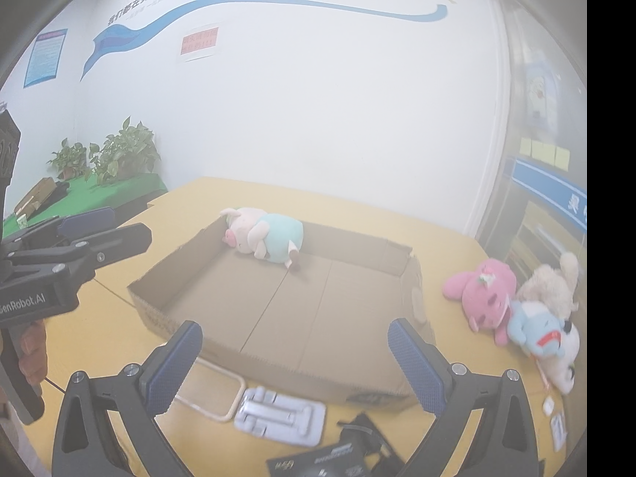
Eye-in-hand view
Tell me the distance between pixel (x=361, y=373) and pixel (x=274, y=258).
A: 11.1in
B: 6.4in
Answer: A
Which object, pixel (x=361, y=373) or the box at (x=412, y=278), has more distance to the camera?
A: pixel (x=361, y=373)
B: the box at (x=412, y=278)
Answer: B
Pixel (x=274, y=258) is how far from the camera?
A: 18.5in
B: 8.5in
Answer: A
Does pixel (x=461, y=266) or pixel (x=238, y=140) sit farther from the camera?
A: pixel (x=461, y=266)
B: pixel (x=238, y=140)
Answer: B
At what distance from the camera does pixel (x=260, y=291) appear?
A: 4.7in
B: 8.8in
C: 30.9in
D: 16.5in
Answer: D
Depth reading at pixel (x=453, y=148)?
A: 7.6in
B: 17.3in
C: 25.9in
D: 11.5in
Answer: C
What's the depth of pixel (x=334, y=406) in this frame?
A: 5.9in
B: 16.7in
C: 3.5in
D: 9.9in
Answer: D
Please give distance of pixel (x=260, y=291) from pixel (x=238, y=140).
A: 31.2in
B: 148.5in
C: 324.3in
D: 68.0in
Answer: A
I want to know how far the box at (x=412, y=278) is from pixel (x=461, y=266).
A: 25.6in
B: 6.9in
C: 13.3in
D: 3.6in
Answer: C
